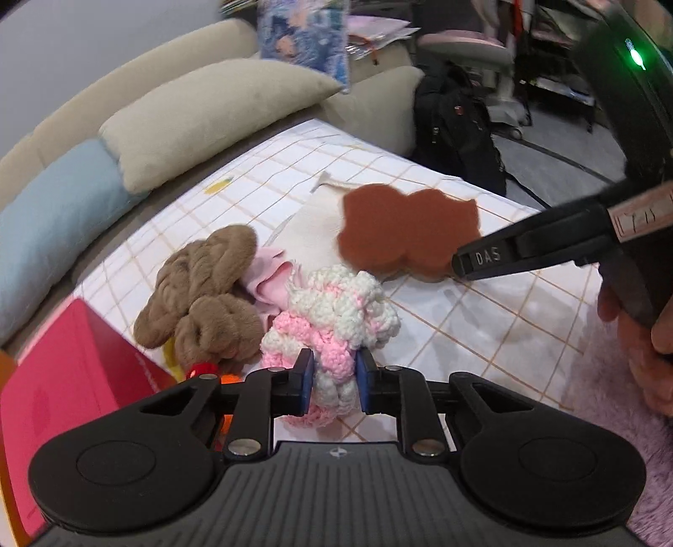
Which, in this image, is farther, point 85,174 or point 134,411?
point 85,174

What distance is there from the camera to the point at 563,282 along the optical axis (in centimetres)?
24.0

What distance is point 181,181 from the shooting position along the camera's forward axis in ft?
1.602

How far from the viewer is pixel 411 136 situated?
0.838 metres

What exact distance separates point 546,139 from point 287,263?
1.529 metres

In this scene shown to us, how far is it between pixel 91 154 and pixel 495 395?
0.748 metres

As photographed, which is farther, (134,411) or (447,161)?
(447,161)

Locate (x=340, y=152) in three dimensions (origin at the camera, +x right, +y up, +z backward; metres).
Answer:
(0.008, 0.191, -0.443)

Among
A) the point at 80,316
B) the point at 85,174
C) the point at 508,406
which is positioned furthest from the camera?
the point at 85,174

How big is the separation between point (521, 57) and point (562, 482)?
1638 mm

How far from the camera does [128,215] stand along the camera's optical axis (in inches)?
18.31

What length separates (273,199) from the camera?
393 mm

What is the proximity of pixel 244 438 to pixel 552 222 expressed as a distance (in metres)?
0.117

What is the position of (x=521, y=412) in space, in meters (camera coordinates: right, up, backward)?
(0.047, -0.033, -0.065)

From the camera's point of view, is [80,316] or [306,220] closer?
[80,316]

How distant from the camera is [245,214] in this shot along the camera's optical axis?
0.384 metres

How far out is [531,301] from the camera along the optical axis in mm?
237

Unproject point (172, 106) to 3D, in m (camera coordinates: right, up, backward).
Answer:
(-0.315, 0.337, -0.480)

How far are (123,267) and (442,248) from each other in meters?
0.401

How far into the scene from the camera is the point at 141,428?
5.8 centimetres

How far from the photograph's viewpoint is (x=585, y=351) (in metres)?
0.196

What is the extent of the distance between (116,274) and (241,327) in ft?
0.895

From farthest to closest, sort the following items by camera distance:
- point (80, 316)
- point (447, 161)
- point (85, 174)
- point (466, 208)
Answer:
1. point (447, 161)
2. point (85, 174)
3. point (466, 208)
4. point (80, 316)
